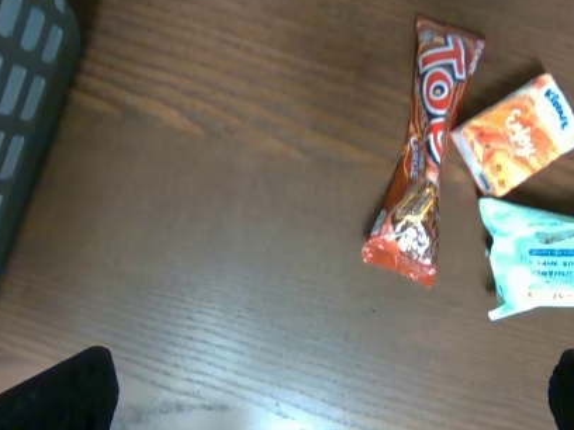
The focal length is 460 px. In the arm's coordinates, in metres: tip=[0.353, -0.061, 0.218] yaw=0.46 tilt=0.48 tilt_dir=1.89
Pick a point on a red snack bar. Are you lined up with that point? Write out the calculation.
Red snack bar: at (401, 245)
Spot straight below the gripper: (307, 265)
Error right in the picture ≈ 0.061 m
Error up in the picture ≈ 0.017 m
Picture right, in the arm's axes = (cos(yaw), sin(yaw)) = (cos(0.46), sin(0.46)) = (0.896, 0.444)
Picture up, in the arm's axes = (-sin(yaw), cos(yaw)) = (-0.444, 0.896)
Move = error right × picture right + error up × picture up = 0.061 × (0.896, 0.444) + 0.017 × (-0.444, 0.896) = (0.047, 0.042) m
Target = tip + move = (0.353, -0.061) + (0.047, 0.042) = (0.400, -0.019) m
Length of the move = √(0.047² + 0.042²) = 0.063 m
Lined up (within 0.02 m)? 0.063 ≥ 0.02, so no
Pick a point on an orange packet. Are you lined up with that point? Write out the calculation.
Orange packet: at (514, 139)
Spot straight below the gripper: (307, 265)
Error right in the picture ≈ 0.133 m
Error up in the picture ≈ 0.086 m
Picture right, in the arm's axes = (cos(yaw), sin(yaw)) = (cos(0.46), sin(0.46)) = (0.896, 0.444)
Picture up, in the arm's axes = (-sin(yaw), cos(yaw)) = (-0.444, 0.896)
Move = error right × picture right + error up × picture up = 0.133 × (0.896, 0.444) + 0.086 × (-0.444, 0.896) = (0.081, 0.136) m
Target = tip + move = (0.353, -0.061) + (0.081, 0.136) = (0.434, 0.075) m
Length of the move = √(0.081² + 0.136²) = 0.158 m
Lined up (within 0.02 m)? 0.158 ≥ 0.02, so no
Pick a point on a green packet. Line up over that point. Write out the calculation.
Green packet: at (567, 259)
Spot straight below the gripper: (307, 265)
Error right in the picture ≈ 0.163 m
Error up in the picture ≈ 0.010 m
Picture right, in the arm's axes = (cos(yaw), sin(yaw)) = (cos(0.46), sin(0.46)) = (0.896, 0.444)
Picture up, in the arm's axes = (-sin(yaw), cos(yaw)) = (-0.444, 0.896)
Move = error right × picture right + error up × picture up = 0.163 × (0.896, 0.444) + 0.010 × (-0.444, 0.896) = (0.142, 0.081) m
Target = tip + move = (0.353, -0.061) + (0.142, 0.081) = (0.495, 0.020) m
Length of the move = √(0.142² + 0.081²) = 0.163 m
Lined up before the move (within 0.02 m)? 0.163 ≥ 0.02, so no
